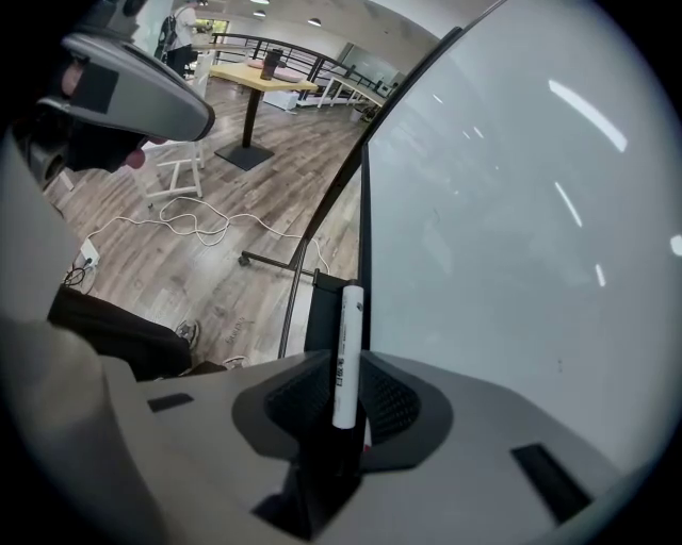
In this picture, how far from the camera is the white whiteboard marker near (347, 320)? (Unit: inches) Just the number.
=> 4.8
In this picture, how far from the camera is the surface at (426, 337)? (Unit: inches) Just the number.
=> 3.7
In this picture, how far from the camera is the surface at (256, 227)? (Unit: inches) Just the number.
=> 36.7
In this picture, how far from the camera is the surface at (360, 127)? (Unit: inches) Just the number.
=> 105.9
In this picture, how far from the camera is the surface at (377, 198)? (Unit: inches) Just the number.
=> 7.9
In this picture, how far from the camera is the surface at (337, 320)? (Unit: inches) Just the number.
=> 5.0
